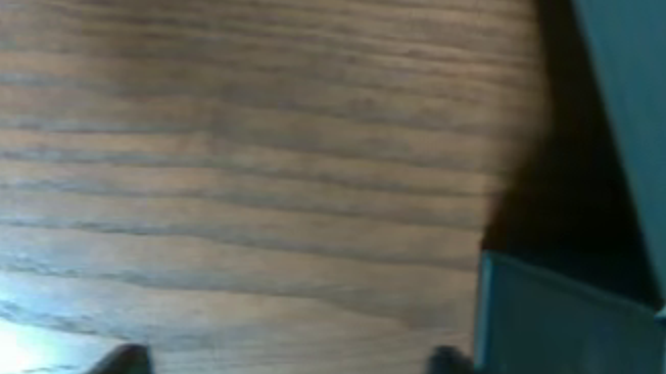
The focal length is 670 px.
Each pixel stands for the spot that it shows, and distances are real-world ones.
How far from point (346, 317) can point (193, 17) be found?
11.2 centimetres

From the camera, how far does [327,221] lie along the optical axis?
224 mm

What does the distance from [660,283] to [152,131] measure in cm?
14.6

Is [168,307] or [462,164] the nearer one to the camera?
[168,307]

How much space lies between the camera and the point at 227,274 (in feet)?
0.703

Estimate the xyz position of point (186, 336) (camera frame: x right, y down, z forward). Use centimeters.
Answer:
(-4.7, 4.8, 21.3)

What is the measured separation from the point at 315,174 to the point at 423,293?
0.195ft

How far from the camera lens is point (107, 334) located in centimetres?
20.4

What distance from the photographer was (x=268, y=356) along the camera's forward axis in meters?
0.223

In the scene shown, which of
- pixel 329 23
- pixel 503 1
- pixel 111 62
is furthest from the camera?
pixel 503 1

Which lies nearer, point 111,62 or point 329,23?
point 111,62

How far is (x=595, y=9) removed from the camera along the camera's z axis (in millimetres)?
201

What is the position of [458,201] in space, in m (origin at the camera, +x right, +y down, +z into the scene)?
(0.044, 0.005, 0.241)

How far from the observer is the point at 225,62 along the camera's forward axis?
0.672ft

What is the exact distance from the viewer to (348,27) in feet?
0.714

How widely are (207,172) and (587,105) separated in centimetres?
14.5

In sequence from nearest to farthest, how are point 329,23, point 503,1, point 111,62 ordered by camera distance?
point 111,62 → point 329,23 → point 503,1

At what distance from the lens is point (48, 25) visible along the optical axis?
0.185 m

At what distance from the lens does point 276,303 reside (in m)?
0.222

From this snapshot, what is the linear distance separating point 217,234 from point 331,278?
43 millimetres

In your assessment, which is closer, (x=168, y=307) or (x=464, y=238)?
(x=168, y=307)

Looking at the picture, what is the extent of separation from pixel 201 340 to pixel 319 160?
70mm

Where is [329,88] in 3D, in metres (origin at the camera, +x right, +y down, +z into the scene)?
(-0.001, -0.032, 0.218)
